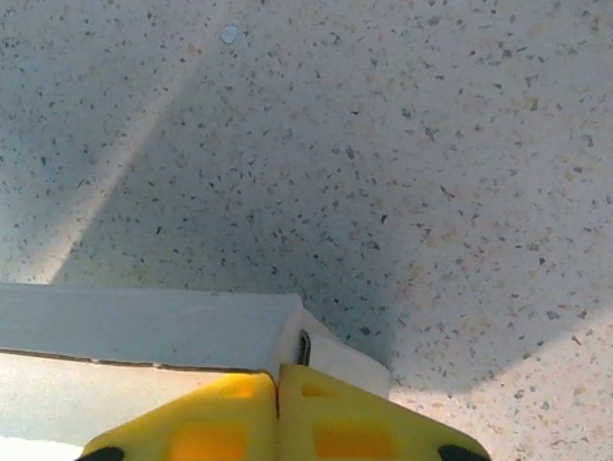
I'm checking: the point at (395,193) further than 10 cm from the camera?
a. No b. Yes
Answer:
b.
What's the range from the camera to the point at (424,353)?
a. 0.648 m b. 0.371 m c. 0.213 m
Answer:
c.
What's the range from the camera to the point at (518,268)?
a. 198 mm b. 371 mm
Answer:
a.
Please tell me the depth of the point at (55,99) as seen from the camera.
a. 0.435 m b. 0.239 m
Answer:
b.
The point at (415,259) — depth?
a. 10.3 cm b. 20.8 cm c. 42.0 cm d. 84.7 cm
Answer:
b.
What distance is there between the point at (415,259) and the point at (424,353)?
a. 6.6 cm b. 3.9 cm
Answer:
b.
